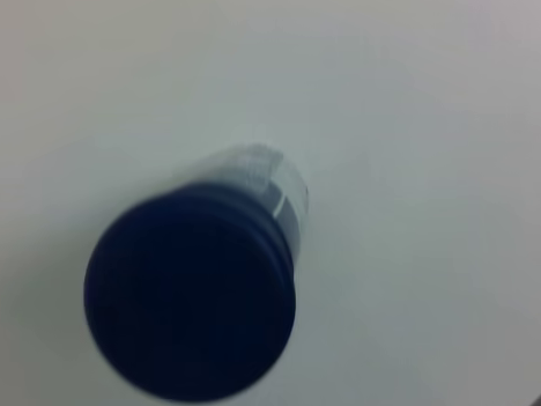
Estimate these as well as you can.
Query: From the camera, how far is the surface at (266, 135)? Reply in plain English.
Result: The camera is separated from the surface at (266, 135) by 321 mm.
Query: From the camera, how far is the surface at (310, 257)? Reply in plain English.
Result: The camera is separated from the surface at (310, 257) by 328 mm.
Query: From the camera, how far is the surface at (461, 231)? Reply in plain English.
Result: The camera is separated from the surface at (461, 231) by 323 mm.
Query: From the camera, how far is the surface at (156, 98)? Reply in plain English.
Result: The camera is separated from the surface at (156, 98) by 321 mm.
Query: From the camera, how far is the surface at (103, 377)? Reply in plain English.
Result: The camera is separated from the surface at (103, 377) by 339 mm.
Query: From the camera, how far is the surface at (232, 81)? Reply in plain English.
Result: The camera is separated from the surface at (232, 81) by 319 mm.
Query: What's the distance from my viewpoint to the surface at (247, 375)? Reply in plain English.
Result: The distance from the camera to the surface at (247, 375) is 155 mm.
